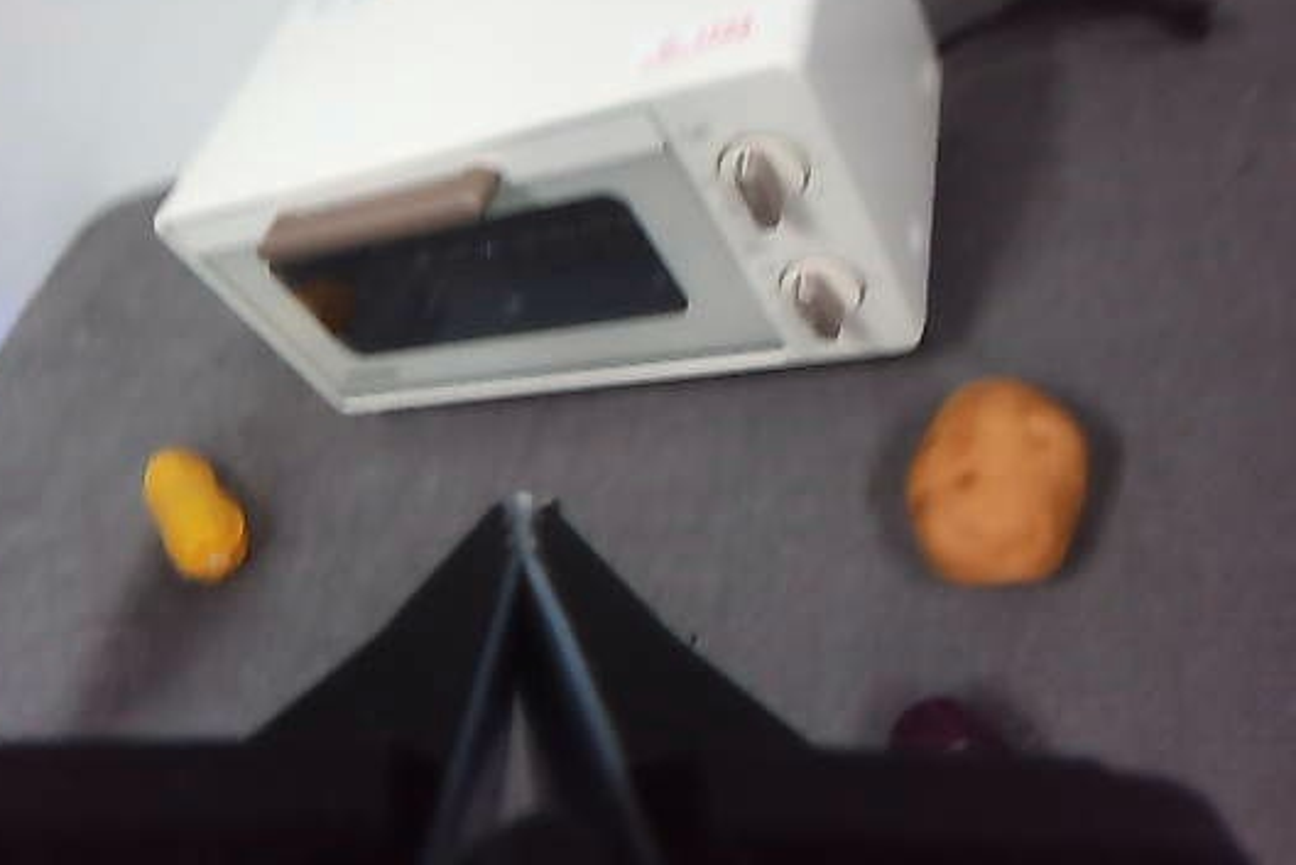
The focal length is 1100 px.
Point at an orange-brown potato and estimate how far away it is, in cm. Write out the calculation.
Pixel: (998, 476)
Edges: (997, 378), (997, 584)
Span in pixels = 584 - 378 = 206 px
True span ≈ 8.6 cm
Depth = focal length × true span / span in pixels = 1100 × 8.6 / 206 = 45.9 cm
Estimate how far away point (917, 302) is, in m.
0.513
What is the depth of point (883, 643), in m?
0.463
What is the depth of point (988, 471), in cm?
42.8
